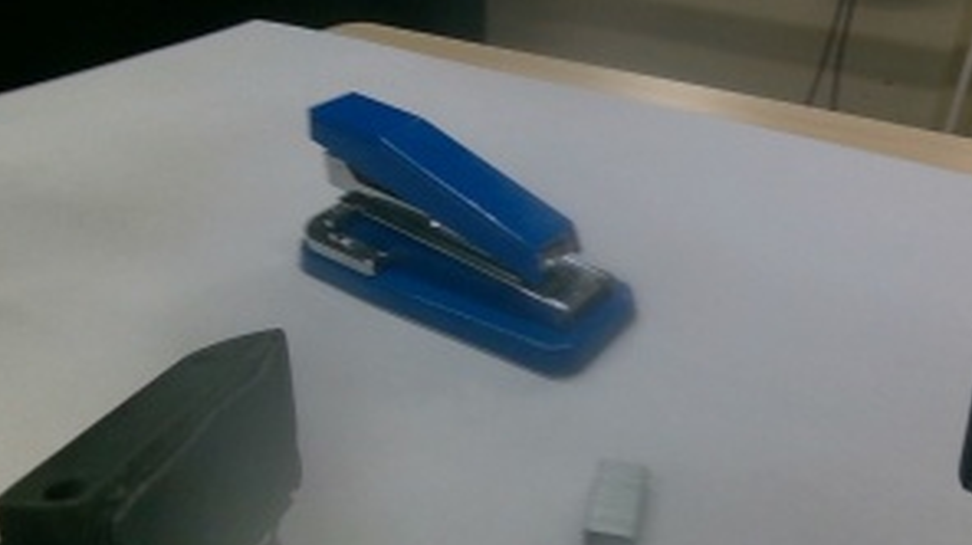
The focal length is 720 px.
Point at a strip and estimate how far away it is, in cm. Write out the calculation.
Location: (615, 507)
Endpoints: (585, 505), (644, 515)
Size in the image = √((644 - 585)² + (515 - 505)²) = 60 px
True size ≈ 1.5 cm
Distance = focal length × true size / size in the image = 720 × 1.5 / 60 = 18.0 cm
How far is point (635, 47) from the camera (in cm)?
150.1
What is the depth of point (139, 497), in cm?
6.1
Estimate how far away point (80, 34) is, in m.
0.782
